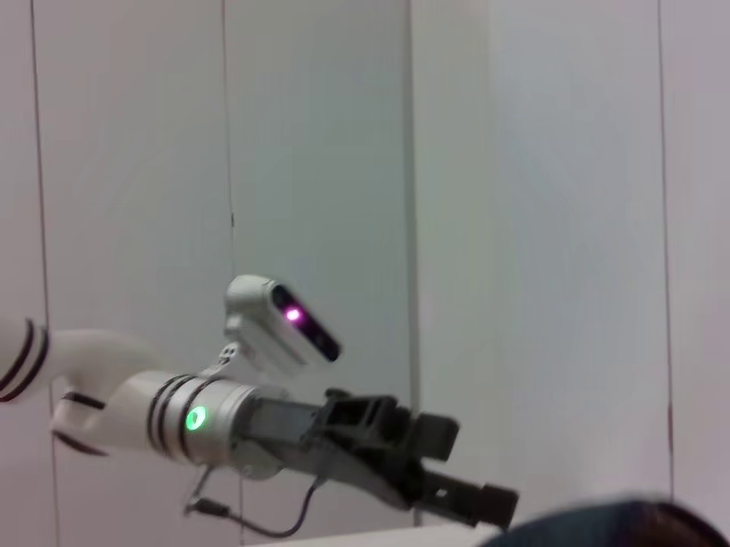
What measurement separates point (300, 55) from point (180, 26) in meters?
0.258

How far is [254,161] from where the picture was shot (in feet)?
4.941

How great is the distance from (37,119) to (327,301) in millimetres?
719

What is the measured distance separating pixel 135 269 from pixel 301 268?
357 mm

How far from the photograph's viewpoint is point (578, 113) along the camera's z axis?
2.481 ft

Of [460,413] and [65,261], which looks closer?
[460,413]

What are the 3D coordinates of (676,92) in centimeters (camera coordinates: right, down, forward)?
(26.6, -16.1, 61.1)

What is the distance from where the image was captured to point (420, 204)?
1435 millimetres

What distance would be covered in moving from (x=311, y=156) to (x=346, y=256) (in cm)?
23.1

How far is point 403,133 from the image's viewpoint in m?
1.512

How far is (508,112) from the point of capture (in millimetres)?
914

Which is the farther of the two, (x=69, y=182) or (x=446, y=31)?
(x=69, y=182)

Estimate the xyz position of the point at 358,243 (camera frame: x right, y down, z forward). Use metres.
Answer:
(-0.032, -0.073, 1.520)

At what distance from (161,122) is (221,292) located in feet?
1.266

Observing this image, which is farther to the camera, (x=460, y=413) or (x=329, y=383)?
(x=329, y=383)

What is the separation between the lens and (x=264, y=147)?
4.937 ft

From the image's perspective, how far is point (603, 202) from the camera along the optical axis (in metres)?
0.720

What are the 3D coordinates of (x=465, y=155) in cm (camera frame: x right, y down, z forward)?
(15.2, -19.8, 112.9)

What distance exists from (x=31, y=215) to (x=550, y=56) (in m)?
1.149

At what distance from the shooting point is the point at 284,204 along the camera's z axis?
1513 mm

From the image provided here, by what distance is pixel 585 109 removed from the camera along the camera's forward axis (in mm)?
744
